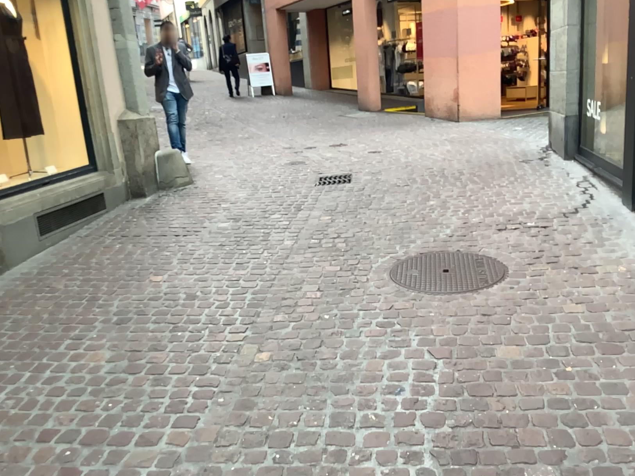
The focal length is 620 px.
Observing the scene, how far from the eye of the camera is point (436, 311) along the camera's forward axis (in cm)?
328

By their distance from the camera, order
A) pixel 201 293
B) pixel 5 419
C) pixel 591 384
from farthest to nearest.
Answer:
pixel 201 293
pixel 5 419
pixel 591 384

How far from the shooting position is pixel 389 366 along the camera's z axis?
2.77 m

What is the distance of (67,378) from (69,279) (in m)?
1.45

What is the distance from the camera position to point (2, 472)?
7.52 feet

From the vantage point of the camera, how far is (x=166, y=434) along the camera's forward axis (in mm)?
2462

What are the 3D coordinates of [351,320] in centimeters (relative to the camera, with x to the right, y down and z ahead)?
(18, 44, 329)

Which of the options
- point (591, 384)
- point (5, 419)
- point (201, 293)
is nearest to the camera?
point (591, 384)

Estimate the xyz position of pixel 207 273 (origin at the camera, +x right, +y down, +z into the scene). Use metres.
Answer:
(-0.74, 0.24, 4.17)

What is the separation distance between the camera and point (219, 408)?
2606mm

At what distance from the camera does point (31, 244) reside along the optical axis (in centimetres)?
471

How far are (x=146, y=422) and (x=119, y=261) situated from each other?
218 cm

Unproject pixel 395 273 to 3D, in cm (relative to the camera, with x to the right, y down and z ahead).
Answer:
(49, 22, 389)

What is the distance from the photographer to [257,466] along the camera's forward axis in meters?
2.21

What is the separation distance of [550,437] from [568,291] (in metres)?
1.33

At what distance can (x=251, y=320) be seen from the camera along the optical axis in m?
3.41

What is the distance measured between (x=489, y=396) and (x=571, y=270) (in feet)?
4.74

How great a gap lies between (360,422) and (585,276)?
1797 mm

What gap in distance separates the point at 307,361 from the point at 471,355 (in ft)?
2.46

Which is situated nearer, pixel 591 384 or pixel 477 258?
pixel 591 384

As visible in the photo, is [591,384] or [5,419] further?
[5,419]

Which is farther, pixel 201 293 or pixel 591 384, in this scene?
pixel 201 293

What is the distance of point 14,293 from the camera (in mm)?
4026
